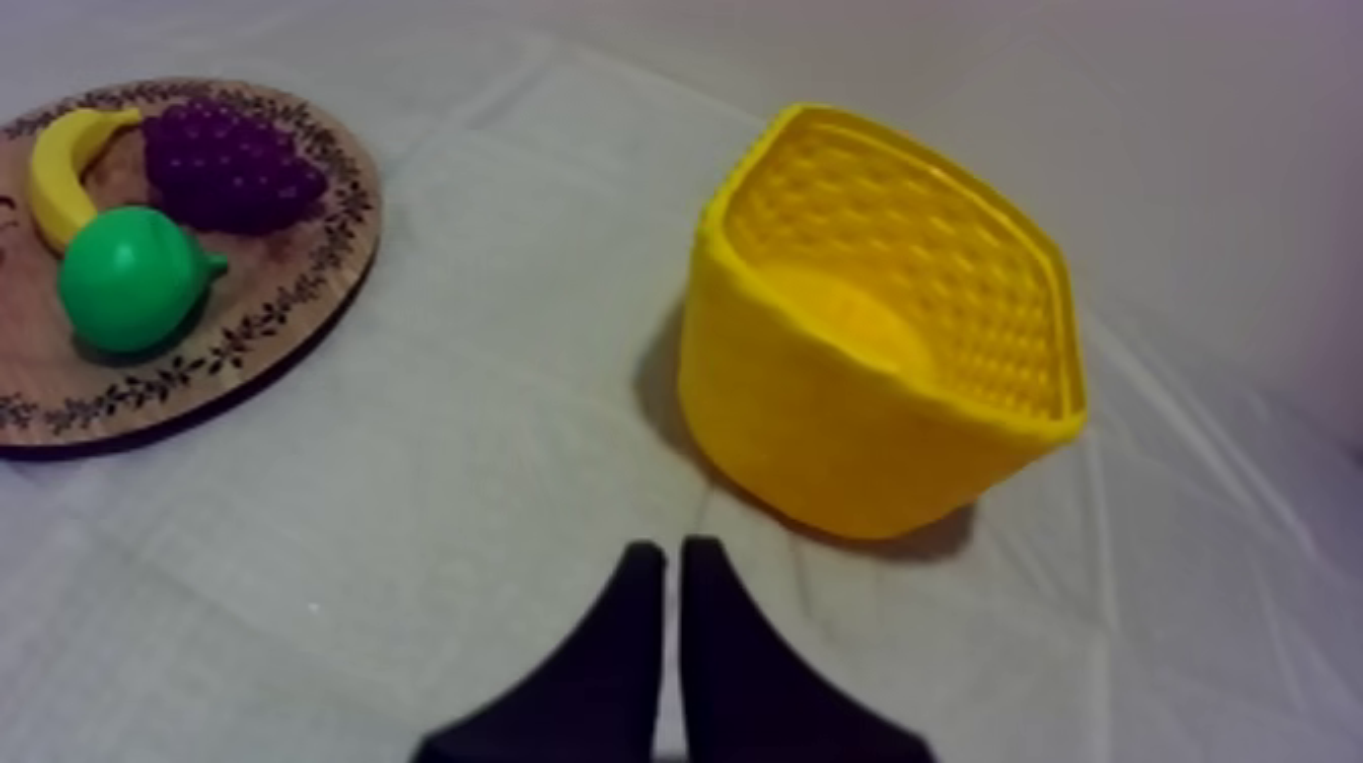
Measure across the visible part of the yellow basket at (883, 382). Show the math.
True size ≈ 15.5 cm
Edges: (701, 227), (1040, 453)
Size in the image = √((1040 - 701)² + (453 - 227)²) = 407 px
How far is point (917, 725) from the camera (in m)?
0.294
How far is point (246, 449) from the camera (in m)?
0.275
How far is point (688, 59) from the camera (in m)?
0.606
